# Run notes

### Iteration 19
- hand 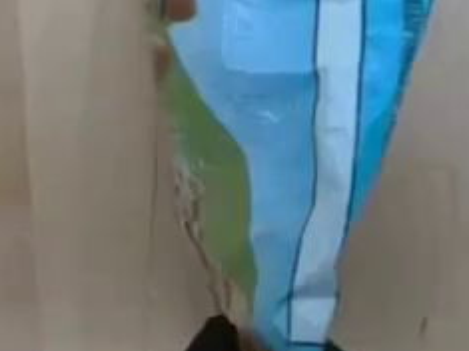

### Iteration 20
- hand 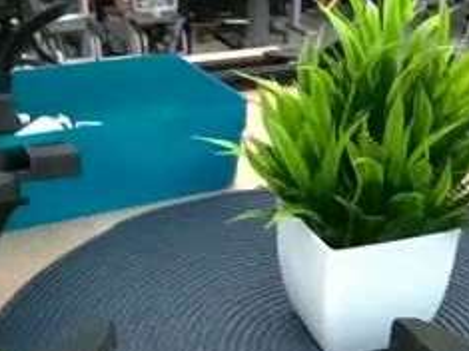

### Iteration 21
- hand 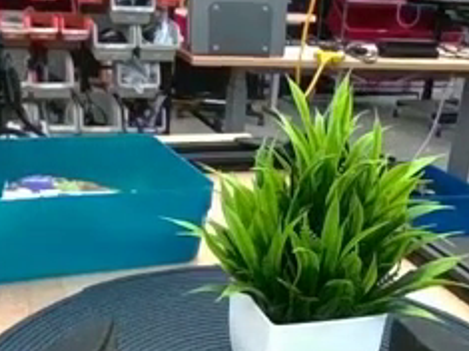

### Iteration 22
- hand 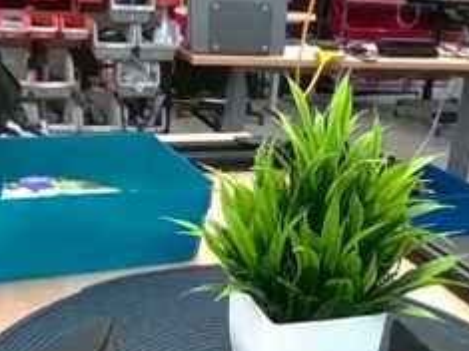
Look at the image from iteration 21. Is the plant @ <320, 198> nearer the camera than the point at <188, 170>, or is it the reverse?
the plant @ <320, 198>
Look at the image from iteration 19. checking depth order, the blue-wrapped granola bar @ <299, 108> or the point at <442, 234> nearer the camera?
the blue-wrapped granola bar @ <299, 108>
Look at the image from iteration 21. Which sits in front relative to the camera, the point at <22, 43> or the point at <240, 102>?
the point at <22, 43>
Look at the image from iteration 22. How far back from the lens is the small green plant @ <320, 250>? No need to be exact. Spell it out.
thirty-one centimetres
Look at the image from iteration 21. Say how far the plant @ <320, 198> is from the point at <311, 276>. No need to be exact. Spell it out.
four centimetres
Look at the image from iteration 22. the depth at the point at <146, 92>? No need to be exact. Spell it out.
two hundred thirty-four centimetres
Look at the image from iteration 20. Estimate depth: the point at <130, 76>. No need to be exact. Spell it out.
sixty-one centimetres
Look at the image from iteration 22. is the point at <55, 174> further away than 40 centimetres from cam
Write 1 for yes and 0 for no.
1
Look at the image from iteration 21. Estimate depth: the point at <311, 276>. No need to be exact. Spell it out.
thirty-two centimetres
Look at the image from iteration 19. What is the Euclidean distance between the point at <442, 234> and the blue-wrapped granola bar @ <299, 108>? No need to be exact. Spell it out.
five centimetres
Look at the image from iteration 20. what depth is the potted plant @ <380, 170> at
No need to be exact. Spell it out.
twenty-six centimetres
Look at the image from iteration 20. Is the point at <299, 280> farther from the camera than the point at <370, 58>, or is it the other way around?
the point at <299, 280>
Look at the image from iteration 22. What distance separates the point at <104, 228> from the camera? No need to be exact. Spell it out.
forty-nine centimetres
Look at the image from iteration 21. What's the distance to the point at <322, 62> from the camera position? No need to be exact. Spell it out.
two hundred thirty-four centimetres
